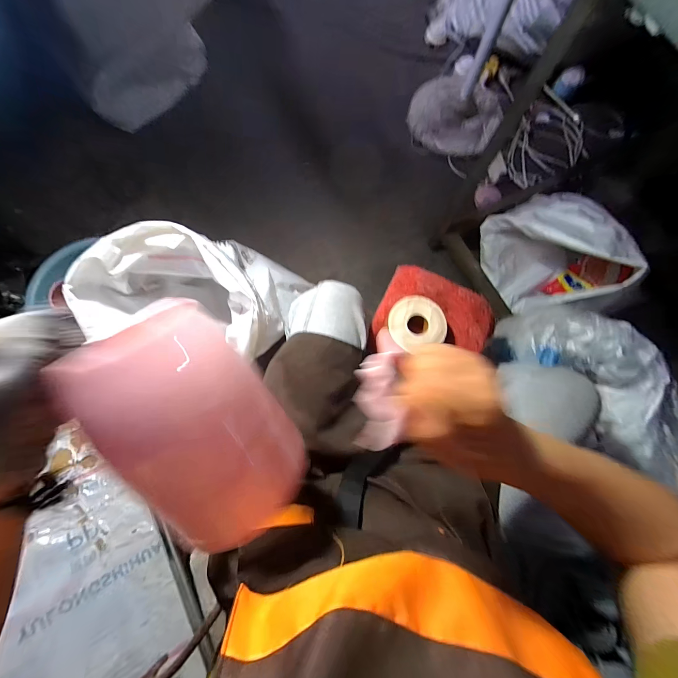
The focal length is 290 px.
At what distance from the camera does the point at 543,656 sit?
181 millimetres

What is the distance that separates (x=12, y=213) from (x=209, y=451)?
118.6cm

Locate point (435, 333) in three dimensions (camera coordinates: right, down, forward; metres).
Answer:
(0.163, -0.010, 0.491)

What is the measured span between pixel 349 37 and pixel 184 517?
1.88 m

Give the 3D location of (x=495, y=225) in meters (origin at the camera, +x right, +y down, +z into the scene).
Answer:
(0.446, -0.324, 0.828)

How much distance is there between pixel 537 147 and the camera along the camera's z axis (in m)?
1.19

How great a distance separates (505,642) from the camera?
180 millimetres

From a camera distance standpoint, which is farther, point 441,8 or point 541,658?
point 441,8

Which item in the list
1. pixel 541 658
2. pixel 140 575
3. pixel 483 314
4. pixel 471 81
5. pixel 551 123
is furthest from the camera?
pixel 551 123

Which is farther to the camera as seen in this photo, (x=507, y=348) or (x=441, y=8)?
(x=441, y=8)

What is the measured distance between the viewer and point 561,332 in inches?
22.82

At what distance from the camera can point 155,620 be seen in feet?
1.88

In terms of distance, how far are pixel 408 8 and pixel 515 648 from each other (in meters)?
1.96

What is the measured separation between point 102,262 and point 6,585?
0.51m

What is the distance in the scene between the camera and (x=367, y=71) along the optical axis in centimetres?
134.2

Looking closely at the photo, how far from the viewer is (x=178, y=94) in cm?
112.8

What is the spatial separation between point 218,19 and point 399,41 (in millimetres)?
739

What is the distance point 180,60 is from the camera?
3.491 feet

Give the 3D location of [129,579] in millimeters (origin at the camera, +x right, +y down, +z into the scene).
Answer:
(-428, 490, 592)

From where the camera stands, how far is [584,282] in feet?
2.79

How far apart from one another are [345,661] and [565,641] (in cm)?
15.9

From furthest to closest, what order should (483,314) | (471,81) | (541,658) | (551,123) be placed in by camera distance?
1. (551,123)
2. (471,81)
3. (483,314)
4. (541,658)

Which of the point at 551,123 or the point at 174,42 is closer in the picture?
the point at 174,42
